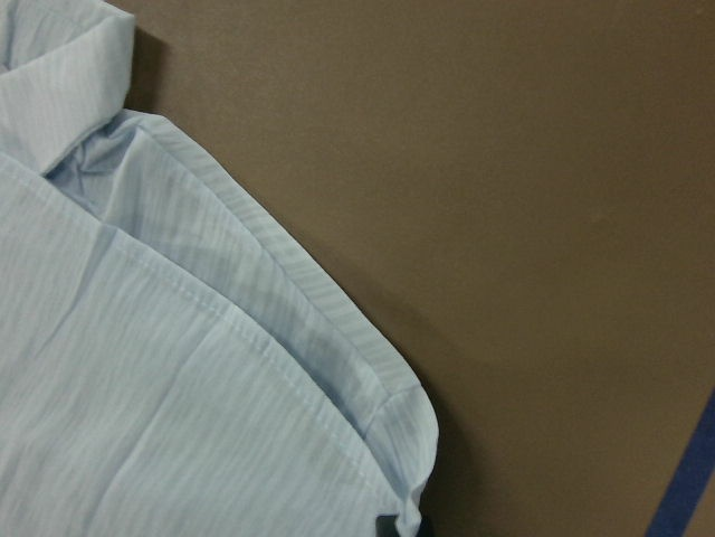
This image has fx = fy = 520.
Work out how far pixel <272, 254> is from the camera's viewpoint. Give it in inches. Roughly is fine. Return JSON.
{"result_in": 8}

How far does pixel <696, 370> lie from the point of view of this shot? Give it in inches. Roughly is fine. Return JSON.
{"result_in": 7}

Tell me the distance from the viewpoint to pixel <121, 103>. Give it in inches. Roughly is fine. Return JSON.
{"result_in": 8}

